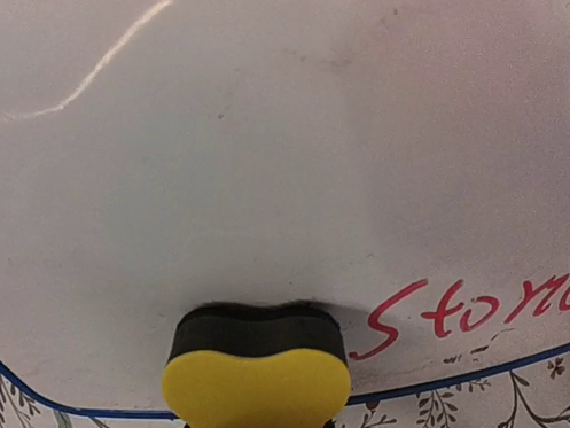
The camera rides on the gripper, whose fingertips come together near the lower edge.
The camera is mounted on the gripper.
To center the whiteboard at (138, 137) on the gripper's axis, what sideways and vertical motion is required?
Left: 20 millimeters, up: 74 millimeters
